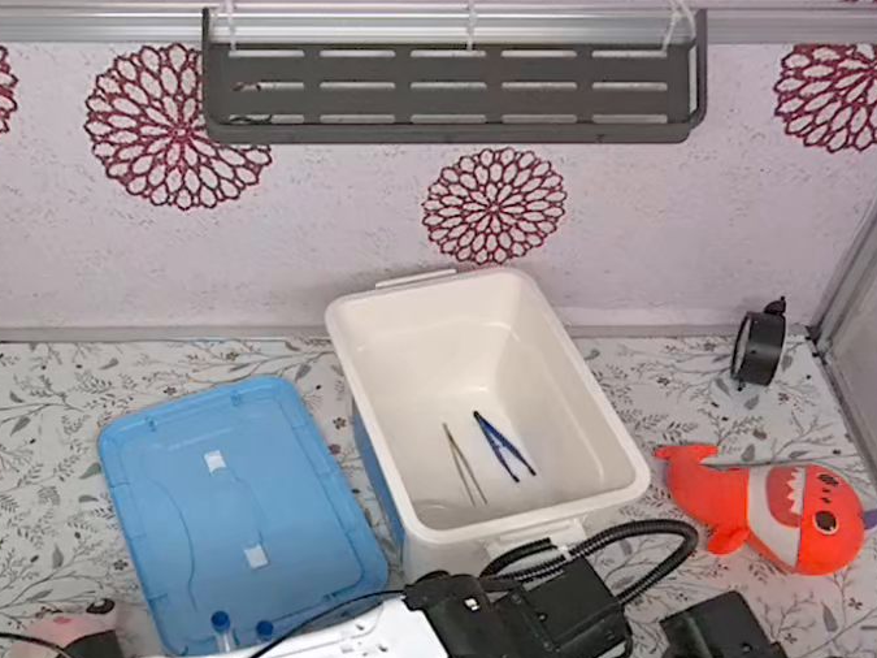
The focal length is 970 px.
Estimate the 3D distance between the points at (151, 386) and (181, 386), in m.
0.037
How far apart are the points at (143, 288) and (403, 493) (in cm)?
52.3
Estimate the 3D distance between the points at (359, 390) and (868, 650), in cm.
57.1
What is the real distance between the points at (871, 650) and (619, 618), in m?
0.496
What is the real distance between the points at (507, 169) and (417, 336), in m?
0.223
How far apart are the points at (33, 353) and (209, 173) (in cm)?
33.5
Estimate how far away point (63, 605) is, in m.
0.992
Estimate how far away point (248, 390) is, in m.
1.191
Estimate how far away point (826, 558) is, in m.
0.953
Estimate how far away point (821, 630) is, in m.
0.980
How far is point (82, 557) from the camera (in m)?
1.031
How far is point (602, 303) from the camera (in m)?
1.264
